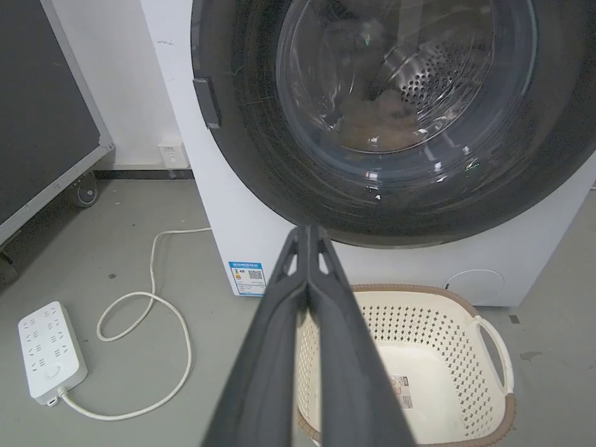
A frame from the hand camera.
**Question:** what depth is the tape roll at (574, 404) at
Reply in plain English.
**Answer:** No tape roll in view, so I can't say.

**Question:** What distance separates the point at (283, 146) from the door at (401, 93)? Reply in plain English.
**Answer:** The direct distance between the point at (283, 146) and the door at (401, 93) works out to 18.0 cm.

